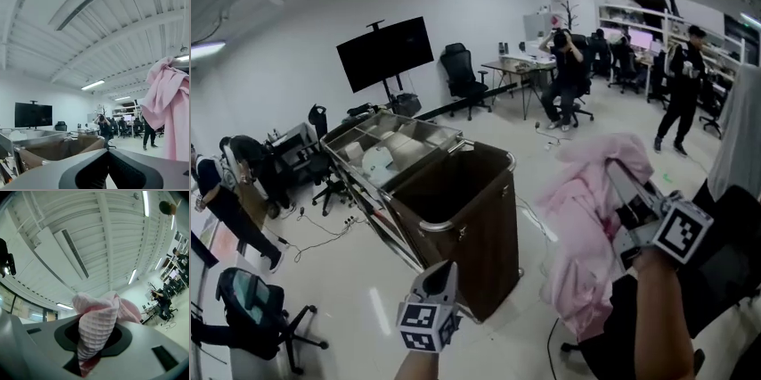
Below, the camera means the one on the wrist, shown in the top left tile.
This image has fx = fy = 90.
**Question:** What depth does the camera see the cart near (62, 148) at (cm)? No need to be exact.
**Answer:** It's about 50 centimetres away.

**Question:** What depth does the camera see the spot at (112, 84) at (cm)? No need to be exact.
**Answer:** It's about 450 centimetres away.

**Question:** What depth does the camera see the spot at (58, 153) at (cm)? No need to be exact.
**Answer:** It's about 46 centimetres away.

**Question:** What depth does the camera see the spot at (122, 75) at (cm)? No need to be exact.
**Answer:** It's about 332 centimetres away.

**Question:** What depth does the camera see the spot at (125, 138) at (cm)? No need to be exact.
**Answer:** It's about 414 centimetres away.

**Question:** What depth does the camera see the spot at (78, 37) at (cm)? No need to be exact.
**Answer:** It's about 182 centimetres away.

